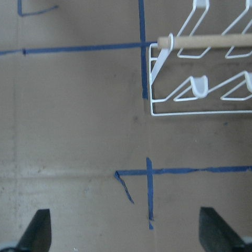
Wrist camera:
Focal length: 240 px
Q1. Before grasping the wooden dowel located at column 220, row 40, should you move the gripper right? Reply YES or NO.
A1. YES

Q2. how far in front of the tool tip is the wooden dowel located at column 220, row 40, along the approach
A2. Something like 14.5 cm.

